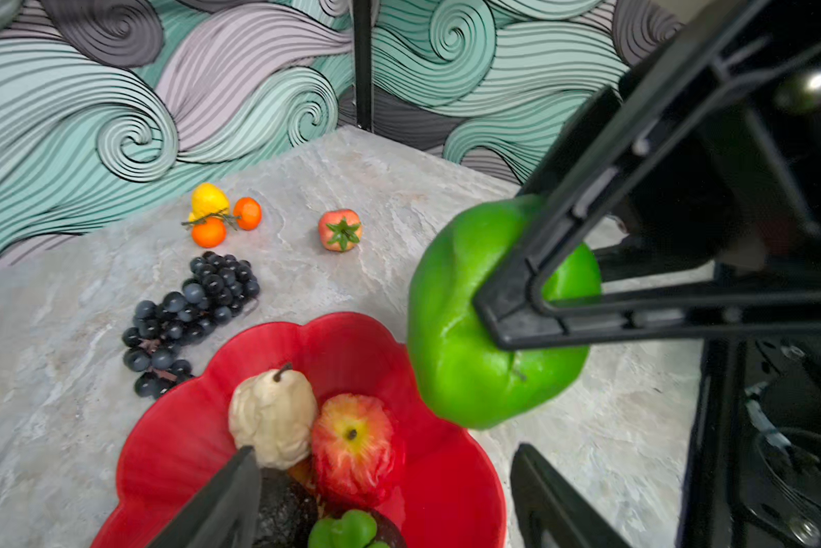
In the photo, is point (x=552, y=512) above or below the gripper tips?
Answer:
Below.
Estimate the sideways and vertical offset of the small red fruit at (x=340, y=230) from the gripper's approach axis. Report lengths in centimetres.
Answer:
Left 5.9 centimetres; down 8.7 centimetres.
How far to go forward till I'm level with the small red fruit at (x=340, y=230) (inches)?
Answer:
13.8 inches.
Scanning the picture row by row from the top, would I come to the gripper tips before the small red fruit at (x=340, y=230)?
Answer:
No.
